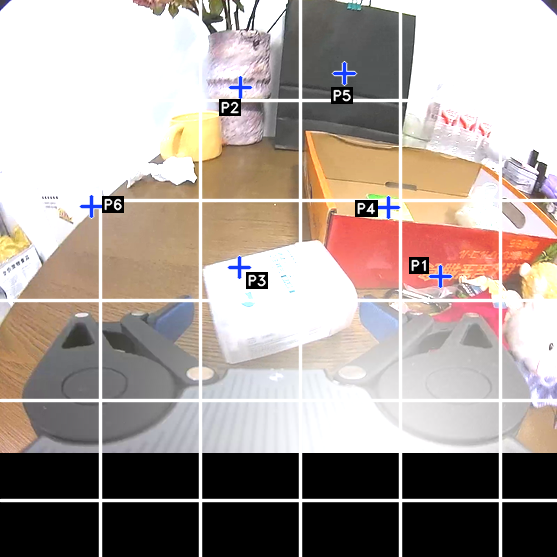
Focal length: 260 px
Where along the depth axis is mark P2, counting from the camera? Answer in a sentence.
The image puts mark P2 at a depth of 432 mm.
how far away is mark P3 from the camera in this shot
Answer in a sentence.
Seen from the camera, mark P3 lies at a depth of 162 mm.
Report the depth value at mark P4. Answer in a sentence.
In this image, the depth of mark P4 is roughly 280 mm.
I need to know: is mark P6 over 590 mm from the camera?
Yes.
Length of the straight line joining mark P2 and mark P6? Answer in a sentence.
Taking depth into account, mark P2 and mark P6 are 698 mm apart.
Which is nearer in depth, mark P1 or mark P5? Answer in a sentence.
In the depth comparison of mark P1 and mark P5, the closer one is mark P1.
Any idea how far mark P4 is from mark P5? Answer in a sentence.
Going straight from mark P4 to mark P5 covers 303 mm.
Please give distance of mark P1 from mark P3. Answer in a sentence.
A string stretched from mark P1 to mark P3 would measure 172 mm.
